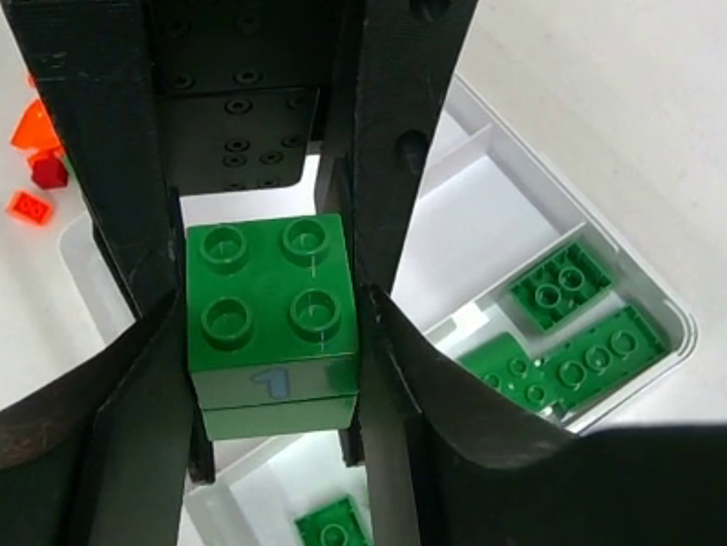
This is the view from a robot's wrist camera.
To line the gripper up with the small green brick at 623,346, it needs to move 17.4 centimetres right.
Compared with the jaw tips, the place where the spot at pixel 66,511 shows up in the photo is lower.
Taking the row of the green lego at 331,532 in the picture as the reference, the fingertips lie above it.
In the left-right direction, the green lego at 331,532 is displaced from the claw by 1.9 centimetres right.
